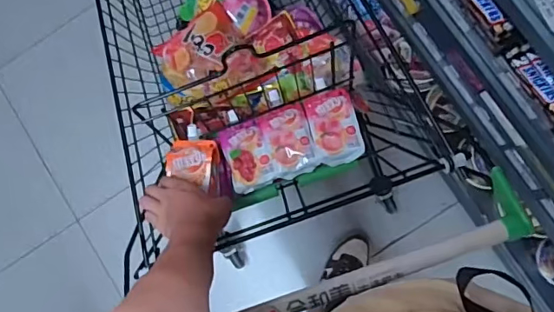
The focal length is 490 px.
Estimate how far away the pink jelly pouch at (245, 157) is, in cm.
85.7
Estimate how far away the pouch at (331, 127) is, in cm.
84.4
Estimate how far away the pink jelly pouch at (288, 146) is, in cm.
85.1
